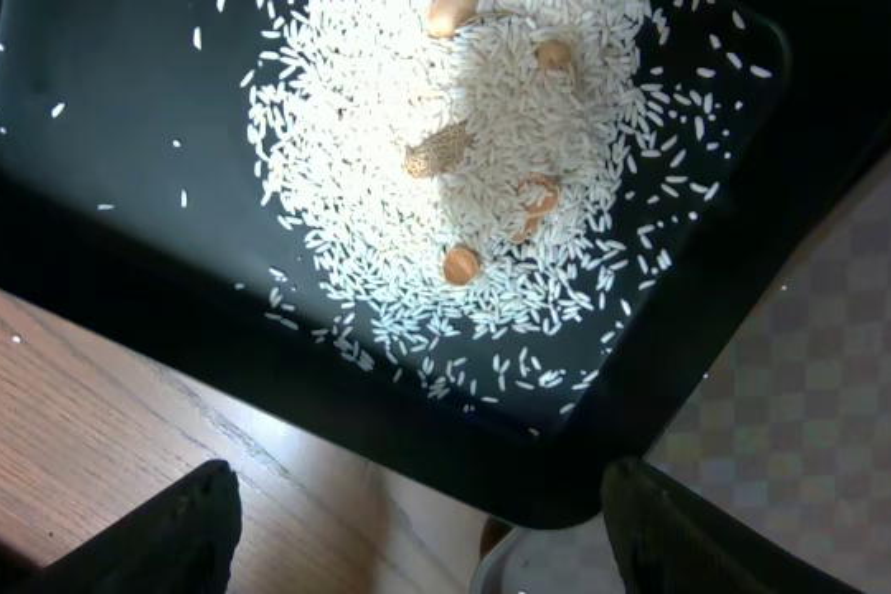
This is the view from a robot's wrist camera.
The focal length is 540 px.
how much left or right till im lined up with the black tray at <88, 269>
Use a full sentence.
For the fingers to line up with the black tray at <88, 269>, the hand should shift 11.9 centimeters left.
How far away does the black tray at <88, 269> sit from the point where this was shot? Use a full sentence.
The black tray at <88, 269> is at a depth of 19.4 centimeters.
